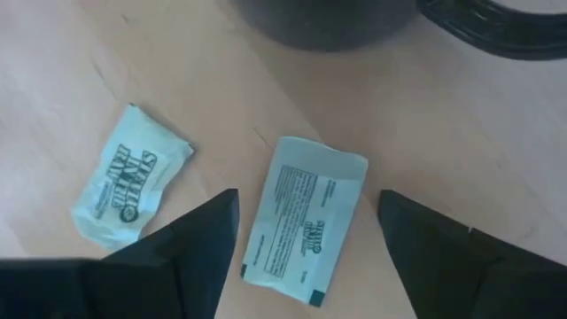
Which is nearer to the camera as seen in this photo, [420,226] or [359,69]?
[420,226]

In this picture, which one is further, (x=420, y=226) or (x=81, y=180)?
(x=81, y=180)

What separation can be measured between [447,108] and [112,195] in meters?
0.140

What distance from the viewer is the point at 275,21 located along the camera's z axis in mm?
111

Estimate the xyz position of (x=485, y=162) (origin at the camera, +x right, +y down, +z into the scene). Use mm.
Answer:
(71, 2, 100)

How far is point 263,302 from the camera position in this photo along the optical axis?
0.116 metres

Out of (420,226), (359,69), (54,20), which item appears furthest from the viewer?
(54,20)

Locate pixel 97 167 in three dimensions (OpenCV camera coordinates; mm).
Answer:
(-84, 4, 128)

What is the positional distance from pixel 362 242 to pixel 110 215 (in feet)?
0.354

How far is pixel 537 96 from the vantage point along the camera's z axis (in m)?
0.096

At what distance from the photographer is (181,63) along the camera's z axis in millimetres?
118

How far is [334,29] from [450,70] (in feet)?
0.145

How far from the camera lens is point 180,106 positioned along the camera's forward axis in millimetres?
119

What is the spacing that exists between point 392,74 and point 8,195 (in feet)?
0.599

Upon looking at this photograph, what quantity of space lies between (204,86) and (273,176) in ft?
0.153

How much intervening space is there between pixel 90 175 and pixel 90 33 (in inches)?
2.50

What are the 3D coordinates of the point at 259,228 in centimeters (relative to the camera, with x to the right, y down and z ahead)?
(-1.0, 2.8, 11.5)

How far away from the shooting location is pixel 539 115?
3.79 inches

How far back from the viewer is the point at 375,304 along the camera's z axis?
0.108 meters

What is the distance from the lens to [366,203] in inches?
4.23

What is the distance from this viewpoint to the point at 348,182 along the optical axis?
10.8cm

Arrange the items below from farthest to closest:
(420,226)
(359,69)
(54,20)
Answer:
(54,20) → (359,69) → (420,226)
